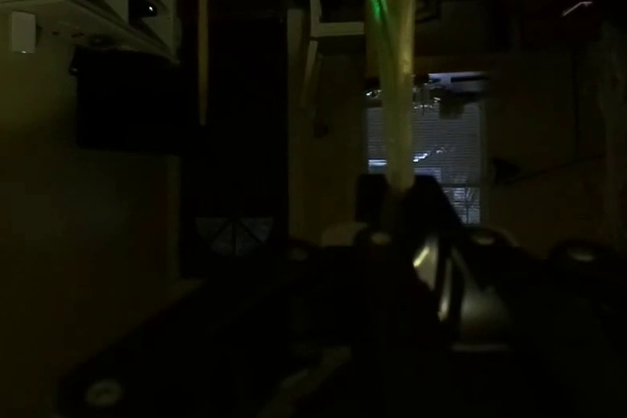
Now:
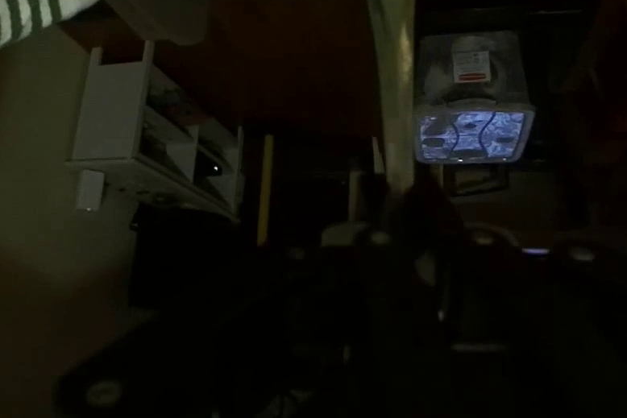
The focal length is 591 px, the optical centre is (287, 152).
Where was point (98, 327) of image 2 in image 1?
[51, 168]
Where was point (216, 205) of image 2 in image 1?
[154, 46]
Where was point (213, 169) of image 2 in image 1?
[148, 9]
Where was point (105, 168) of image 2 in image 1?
[36, 9]
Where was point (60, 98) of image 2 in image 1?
out of view
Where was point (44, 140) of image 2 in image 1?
out of view
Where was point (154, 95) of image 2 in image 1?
out of view
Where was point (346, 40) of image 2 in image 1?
out of view
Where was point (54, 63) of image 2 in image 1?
out of view
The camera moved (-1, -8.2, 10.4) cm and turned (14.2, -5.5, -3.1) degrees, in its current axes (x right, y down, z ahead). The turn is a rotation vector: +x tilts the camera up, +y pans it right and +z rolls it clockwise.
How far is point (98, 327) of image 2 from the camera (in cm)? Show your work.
Same point in image 1: (51, 168)
Lens distortion: small
Without the rotation = (51, 168) rotated by (-14.2, 5.5, 3.1) degrees = (103, 304)
Disparity in y = 304 - 327 = -23 px
Pixels from centre = 304 - 152 = 152 px
Depth = (focal length * move down - pixels from centre * move ahead) / disparity = (591 * (-8.2) - 152 * 10.4) / (-23) = (-4846.2 - 1580.8) / (-23) = -6427 / (-23) = 279.4 cm
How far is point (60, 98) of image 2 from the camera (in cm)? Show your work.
Same point in image 1: out of view, so can't triangulate
Depth by eye: about 259.2 cm
